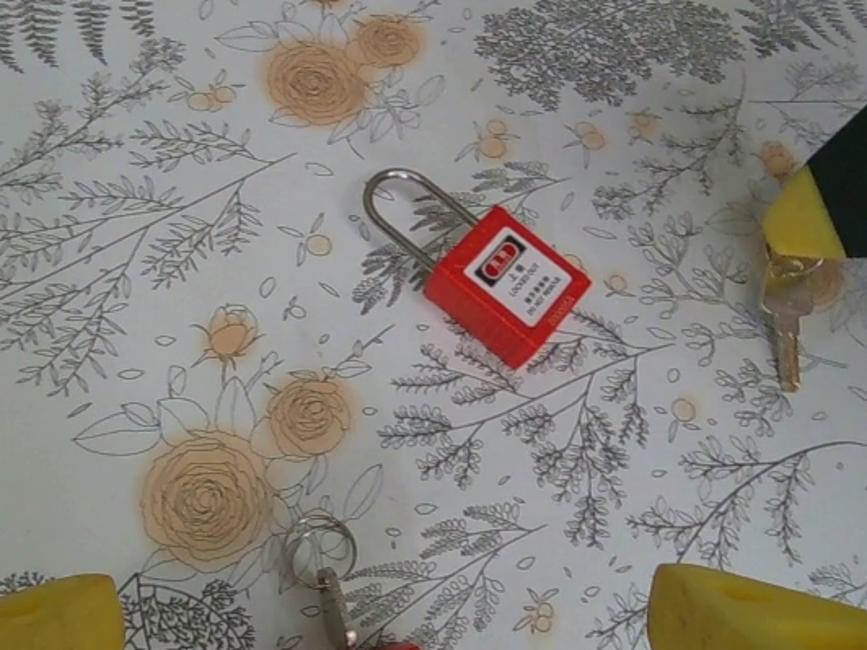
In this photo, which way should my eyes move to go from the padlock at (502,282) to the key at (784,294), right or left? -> Right.
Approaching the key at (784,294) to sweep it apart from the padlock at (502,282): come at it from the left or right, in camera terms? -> Left.
